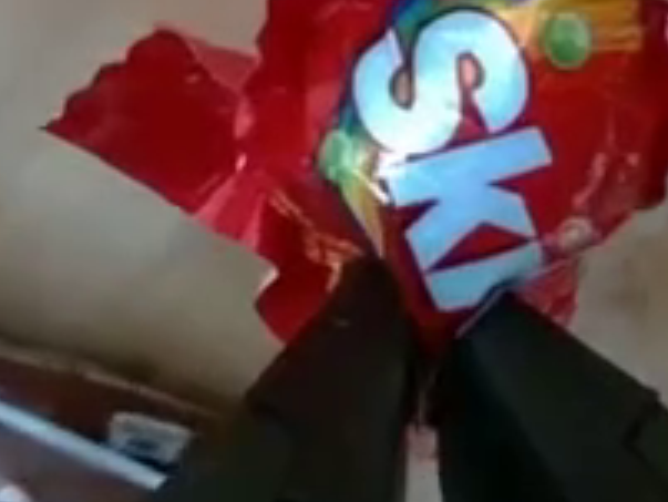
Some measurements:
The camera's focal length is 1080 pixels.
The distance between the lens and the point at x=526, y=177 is 0.09 metres.
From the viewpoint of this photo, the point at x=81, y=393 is 0.13 metres away.
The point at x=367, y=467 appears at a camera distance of 0.07 metres.
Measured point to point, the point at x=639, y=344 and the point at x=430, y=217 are 0.07 metres apart.
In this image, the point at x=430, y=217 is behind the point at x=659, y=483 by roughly 0.03 metres.
